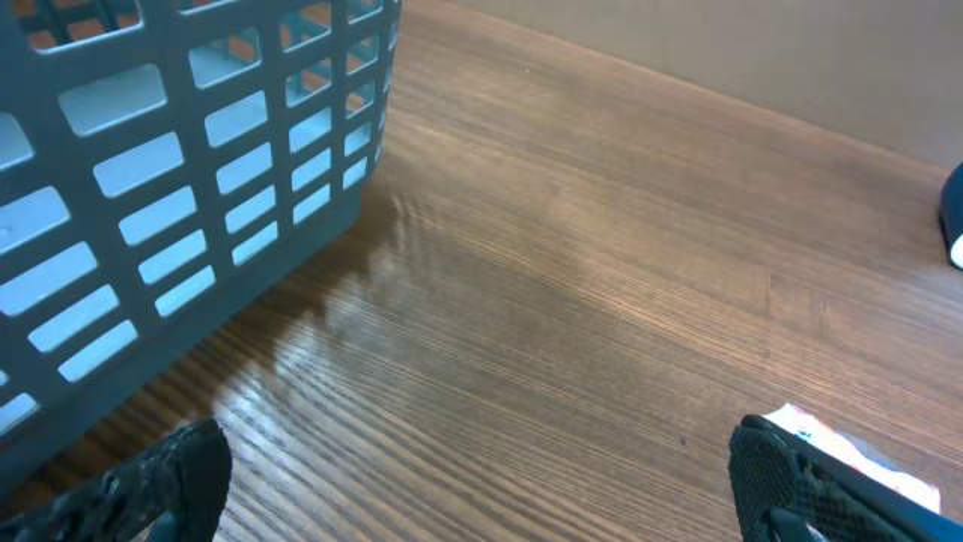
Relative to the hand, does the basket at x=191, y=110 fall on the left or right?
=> Left
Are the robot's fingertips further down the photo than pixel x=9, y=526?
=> No
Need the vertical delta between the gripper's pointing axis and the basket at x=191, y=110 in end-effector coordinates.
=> 0.051 metres up
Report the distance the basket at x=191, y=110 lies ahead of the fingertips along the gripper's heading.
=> 0.088 metres
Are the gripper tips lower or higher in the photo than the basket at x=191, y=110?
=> Lower
